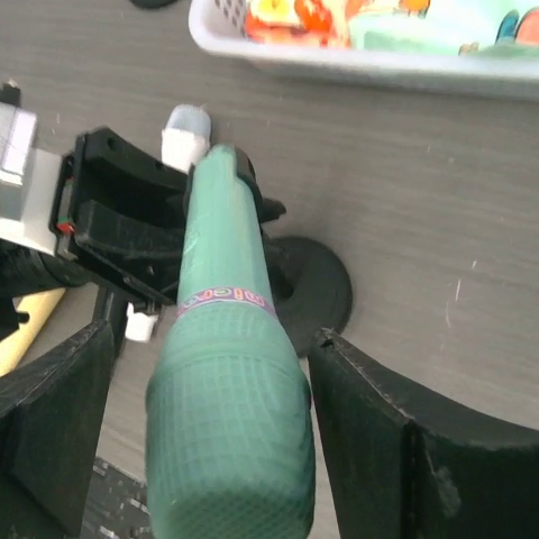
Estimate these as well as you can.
- the mint green microphone @ 226,338 from gripper fingertips: 3.0cm
